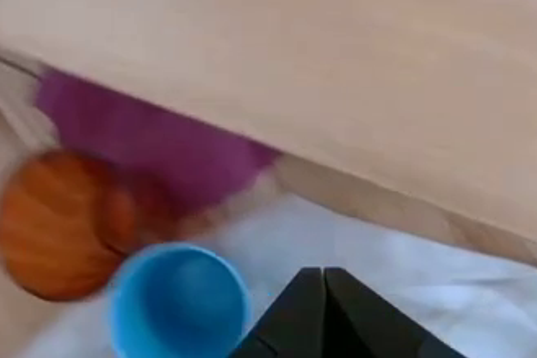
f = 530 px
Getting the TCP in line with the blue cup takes 3.1 inches to the left and 5.6 inches down.
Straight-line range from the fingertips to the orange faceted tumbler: 11.8 inches.
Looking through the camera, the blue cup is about 14.1 inches away.
